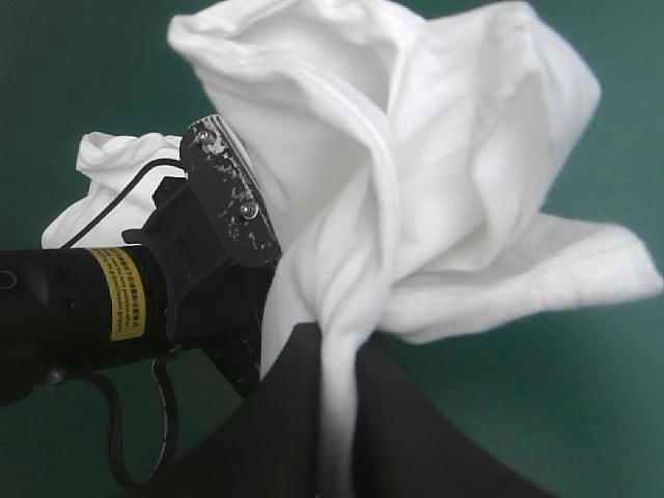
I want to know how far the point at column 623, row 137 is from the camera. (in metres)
I'd estimate 0.306 m.
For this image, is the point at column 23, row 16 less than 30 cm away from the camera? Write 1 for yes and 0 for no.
0
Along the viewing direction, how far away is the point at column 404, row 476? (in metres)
The depth is 0.063 m.
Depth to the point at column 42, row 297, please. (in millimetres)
Around 213 mm.
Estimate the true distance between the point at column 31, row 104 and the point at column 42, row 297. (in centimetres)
I'd say 41.0 cm.
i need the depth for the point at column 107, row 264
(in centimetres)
24.2 cm.
